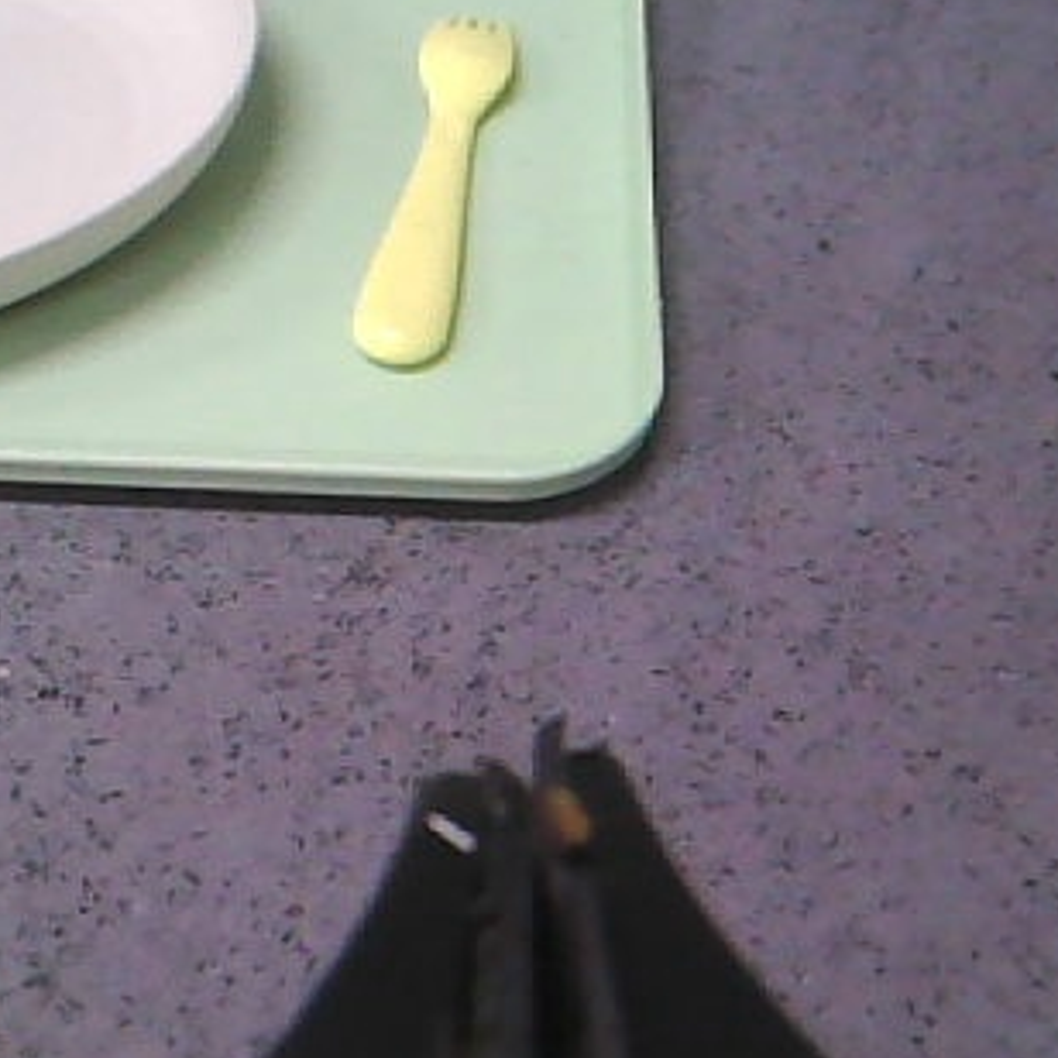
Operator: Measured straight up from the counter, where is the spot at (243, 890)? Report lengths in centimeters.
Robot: 0.0 centimeters
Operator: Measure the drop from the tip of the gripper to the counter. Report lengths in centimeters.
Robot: 14.9 centimeters
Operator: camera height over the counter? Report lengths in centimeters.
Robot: 25.1 centimeters
